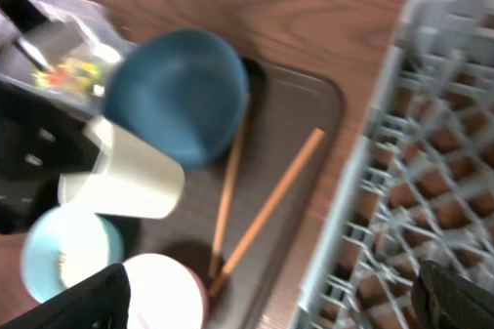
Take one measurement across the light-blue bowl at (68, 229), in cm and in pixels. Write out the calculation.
Actual span ~ 12.3 cm
Edges: (20, 270), (109, 222)
Span in the image = sqrt((109 - 20)**2 + (270 - 222)**2) = 101 px
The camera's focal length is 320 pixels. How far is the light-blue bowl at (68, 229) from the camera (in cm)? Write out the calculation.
Depth = focal length * actual span / span in the image = 320 * 12.3 / 101 = 39.0 cm
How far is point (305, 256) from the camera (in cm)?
36.7
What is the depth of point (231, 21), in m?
0.471
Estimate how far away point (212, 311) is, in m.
0.376
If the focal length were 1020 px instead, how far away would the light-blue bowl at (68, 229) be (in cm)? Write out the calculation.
Depth = focal length * actual span / span in the image = 1020 * 12.3 / 101 = 124.2 cm
